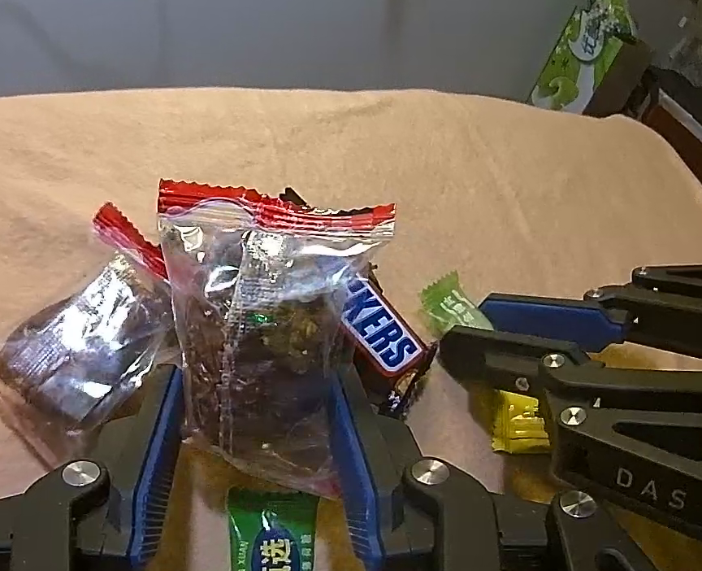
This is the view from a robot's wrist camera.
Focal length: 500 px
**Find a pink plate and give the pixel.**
Pink plate not visible.

**Give a pixel on a peach cloth, and its distance along the optical axis in inches.**
(20, 163), 6.7 in

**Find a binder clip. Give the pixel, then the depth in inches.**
Not in the image.

